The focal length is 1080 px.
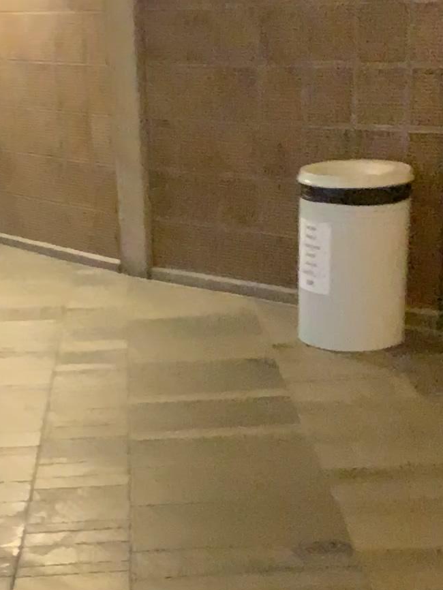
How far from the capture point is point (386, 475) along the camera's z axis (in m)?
3.31

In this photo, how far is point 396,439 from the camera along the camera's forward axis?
358 cm

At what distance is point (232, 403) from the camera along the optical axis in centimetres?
392

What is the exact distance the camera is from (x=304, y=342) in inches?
179

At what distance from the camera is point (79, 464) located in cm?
341

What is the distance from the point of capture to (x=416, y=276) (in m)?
4.83
